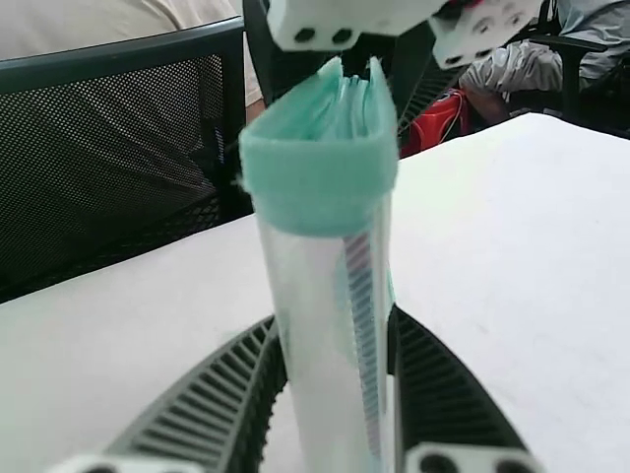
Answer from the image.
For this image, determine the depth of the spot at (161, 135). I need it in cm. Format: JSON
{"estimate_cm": 58.8}
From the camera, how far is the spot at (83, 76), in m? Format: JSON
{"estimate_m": 0.505}
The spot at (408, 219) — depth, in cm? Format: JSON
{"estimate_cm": 45.3}
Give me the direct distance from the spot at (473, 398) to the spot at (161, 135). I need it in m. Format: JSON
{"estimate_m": 0.576}
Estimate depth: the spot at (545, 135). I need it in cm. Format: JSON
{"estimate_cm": 59.1}
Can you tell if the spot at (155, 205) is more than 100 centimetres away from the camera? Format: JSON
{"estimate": false}
